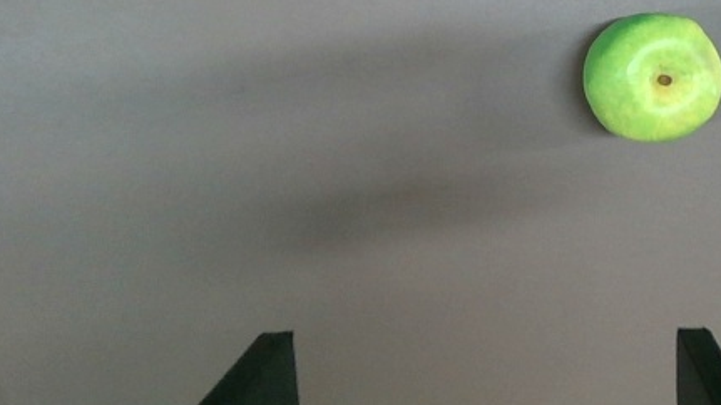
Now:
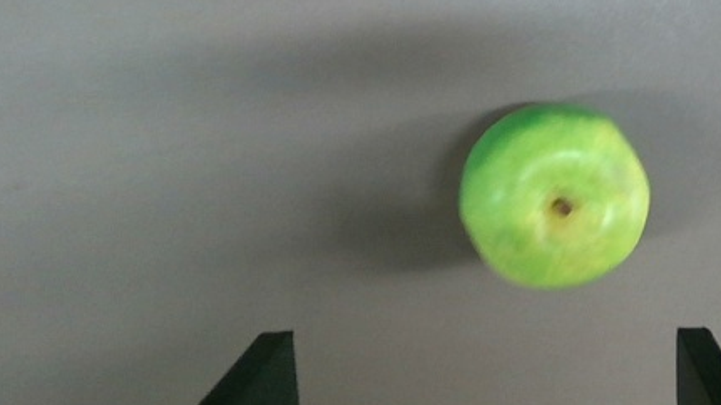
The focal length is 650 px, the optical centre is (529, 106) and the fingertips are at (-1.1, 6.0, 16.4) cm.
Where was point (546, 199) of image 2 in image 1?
[654, 73]
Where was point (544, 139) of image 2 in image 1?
[653, 30]
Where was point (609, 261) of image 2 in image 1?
[699, 119]
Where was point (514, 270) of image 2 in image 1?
[630, 127]
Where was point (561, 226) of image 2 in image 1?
[664, 93]
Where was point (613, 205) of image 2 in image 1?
[701, 76]
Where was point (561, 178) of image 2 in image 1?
[665, 57]
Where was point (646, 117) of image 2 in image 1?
[713, 28]
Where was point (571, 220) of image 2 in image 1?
[672, 88]
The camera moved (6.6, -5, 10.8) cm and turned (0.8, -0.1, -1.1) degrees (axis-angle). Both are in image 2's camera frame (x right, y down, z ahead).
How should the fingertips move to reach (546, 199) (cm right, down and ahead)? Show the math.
In image 1: (654, 73)
Lens distortion: small
With the camera's turn undone = (654, 73) rotated by (-0.8, 0.1, 1.1) degrees = (656, 84)
Shift in y = 84 - 199 = -115 px
Pixels from centre = 84 - 106 = -22 px
Depth = (focal length × move down - pixels from centre × move ahead) / shift = (650 × (-5) - (-22) × 10.8) / (-115) = (-3250 - (-237.6)) / (-115) = -3012.4 / (-115) = 26.2 cm
Right of the camera = (x - centre x) × depth / focal length = (546 - 529) × 26.2 / 650 = 0.7 cm
Down from the camera = (y - centre y) × depth / focal length = (199 - 106) × 26.2 / 650 = 3.7 cm
From the fingertips = (right, down, depth) - fingertips = (0.7, 3.7, 26.2) - (-1.1, 6.0, 16.4) = (1.8, -2.3, 9.8) cm
Would the fingertips close on that exact spot? no
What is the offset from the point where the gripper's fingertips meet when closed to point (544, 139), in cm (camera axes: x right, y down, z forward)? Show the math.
In image 1: (653, 30)
Lens distortion: small
With the camera's turn undone = (653, 30) rotated by (-0.8, 0.1, 1.1) degrees = (655, 42)
Shift in x = 655 - 544 = 111 px
Pixels from centre = 655 - 529 = 126 px
Depth = (focal length × move right - pixels from centre × move ahead) / shift = (650 × 6.6 - 126 × 10.8) / 111 = (4290 - 1360.8) / 111 = 2929.2 / 111 = 26.4 cm
Right of the camera = (x - centre x) × depth / focal length = (544 - 529) × 26.4 / 650 = 0.6 cm
Down from the camera = (y - centre y) × depth / focal length = (139 - 106) × 26.4 / 650 = 1.3 cm
From the fingertips = (right, down, depth) - fingertips = (0.6, 1.3, 26.4) - (-1.1, 6.0, 16.4) = (1.7, -4.7, 10.0) cm
Would the fingertips close on that exact spot? no
